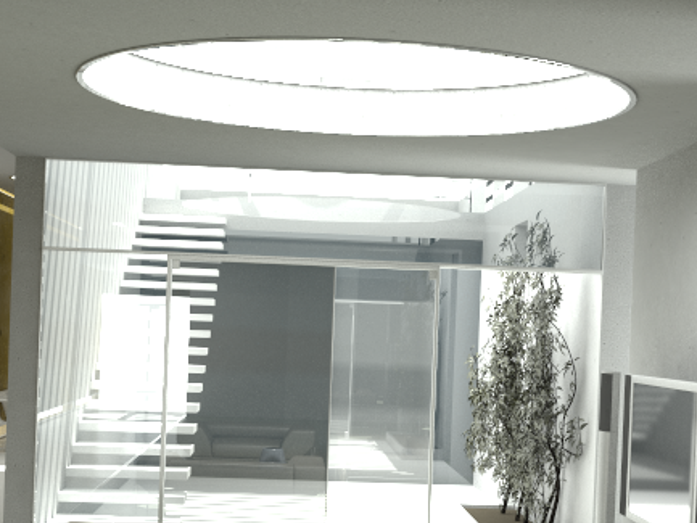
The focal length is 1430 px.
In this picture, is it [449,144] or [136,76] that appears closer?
[136,76]

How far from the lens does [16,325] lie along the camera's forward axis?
9370 millimetres

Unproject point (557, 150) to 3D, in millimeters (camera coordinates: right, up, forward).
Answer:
(1172, 619, 8016)

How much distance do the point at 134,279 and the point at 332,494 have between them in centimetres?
192

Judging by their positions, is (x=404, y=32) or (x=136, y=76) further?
(x=136, y=76)

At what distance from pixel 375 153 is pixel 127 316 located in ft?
6.87

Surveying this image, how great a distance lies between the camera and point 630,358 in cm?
865

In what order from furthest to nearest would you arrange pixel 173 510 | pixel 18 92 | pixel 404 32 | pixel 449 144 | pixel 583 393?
pixel 583 393
pixel 173 510
pixel 449 144
pixel 18 92
pixel 404 32

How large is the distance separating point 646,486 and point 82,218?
13.7 ft

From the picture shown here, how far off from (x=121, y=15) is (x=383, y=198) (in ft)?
15.2

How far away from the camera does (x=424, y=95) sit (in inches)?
299

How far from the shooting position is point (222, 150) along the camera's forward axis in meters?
8.66

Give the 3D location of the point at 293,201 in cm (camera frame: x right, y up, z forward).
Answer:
(-36, 39, 949)

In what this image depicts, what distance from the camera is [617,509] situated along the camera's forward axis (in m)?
9.47

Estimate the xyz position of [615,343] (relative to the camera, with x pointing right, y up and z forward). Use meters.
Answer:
(1.80, -0.55, 9.53)

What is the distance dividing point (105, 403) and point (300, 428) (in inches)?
50.6

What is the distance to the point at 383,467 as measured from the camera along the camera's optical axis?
9382 mm

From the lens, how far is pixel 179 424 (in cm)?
934

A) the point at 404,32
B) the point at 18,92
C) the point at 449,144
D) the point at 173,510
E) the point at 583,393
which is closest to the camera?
the point at 404,32

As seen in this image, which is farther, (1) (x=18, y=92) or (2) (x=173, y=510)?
(2) (x=173, y=510)

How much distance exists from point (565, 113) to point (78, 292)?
149 inches

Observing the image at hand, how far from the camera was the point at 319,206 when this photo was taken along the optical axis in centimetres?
949

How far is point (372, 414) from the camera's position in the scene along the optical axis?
9.40m
